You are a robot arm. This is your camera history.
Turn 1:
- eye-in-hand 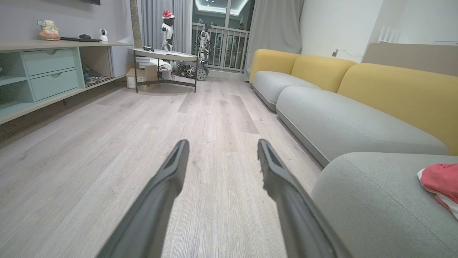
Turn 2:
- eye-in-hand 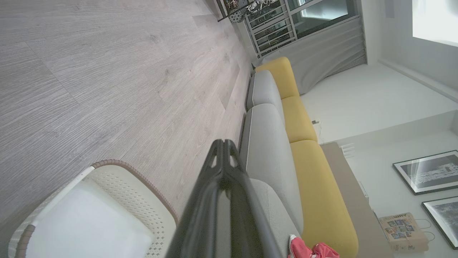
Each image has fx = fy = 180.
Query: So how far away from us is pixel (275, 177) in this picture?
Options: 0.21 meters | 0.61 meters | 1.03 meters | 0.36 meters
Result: 1.03 meters
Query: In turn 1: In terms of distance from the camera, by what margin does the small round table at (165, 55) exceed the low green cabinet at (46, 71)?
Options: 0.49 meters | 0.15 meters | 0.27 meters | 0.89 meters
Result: 0.89 meters
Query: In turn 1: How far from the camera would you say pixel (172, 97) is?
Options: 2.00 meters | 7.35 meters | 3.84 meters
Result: 2.00 meters
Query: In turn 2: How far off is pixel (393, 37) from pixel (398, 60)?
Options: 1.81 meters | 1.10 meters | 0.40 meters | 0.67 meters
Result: 0.40 meters
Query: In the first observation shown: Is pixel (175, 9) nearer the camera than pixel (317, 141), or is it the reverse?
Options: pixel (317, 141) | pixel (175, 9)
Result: pixel (317, 141)
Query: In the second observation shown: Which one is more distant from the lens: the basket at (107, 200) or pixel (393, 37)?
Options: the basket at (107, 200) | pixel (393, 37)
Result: pixel (393, 37)
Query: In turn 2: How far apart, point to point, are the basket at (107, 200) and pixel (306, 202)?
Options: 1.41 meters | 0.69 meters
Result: 1.41 meters
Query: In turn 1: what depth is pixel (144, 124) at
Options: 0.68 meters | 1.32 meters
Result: 1.32 meters
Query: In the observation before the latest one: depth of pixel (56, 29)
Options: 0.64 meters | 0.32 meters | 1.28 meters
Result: 1.28 meters
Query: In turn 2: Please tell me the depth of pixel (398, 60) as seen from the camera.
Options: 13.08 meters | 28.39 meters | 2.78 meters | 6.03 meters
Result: 2.78 meters
